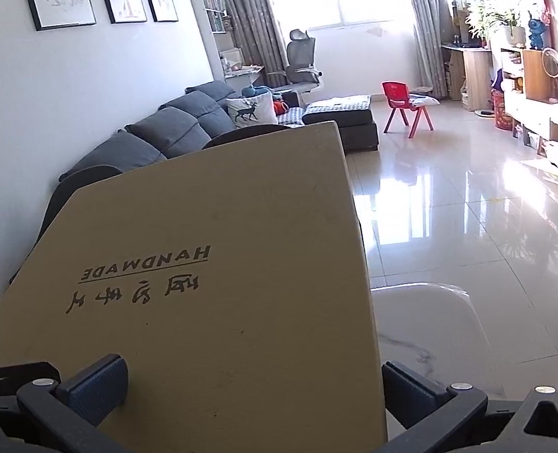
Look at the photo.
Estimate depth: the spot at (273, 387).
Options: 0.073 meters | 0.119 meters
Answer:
0.119 meters
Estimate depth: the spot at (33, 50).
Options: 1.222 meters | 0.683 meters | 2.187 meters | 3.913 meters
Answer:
1.222 meters
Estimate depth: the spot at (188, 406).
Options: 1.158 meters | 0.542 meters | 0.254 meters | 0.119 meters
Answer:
0.119 meters
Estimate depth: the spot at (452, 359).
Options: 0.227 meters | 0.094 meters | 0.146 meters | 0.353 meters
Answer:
0.353 meters
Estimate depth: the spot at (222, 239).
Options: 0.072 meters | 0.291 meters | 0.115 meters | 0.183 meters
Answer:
0.183 meters
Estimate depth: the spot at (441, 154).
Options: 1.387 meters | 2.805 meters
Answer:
2.805 meters
